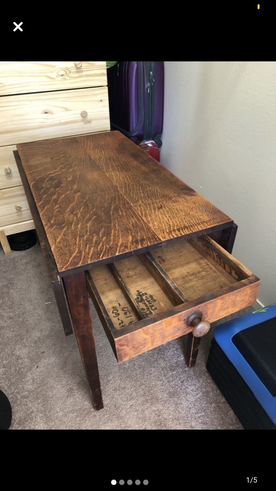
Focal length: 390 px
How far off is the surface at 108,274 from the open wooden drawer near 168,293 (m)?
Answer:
0.229 m
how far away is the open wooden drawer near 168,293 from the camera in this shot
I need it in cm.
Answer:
120.6 cm
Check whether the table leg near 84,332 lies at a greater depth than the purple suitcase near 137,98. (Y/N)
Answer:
N
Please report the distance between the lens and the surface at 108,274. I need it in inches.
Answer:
51.7 in
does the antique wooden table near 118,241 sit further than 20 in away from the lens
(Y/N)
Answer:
Y
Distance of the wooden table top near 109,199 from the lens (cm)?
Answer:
136.9 cm
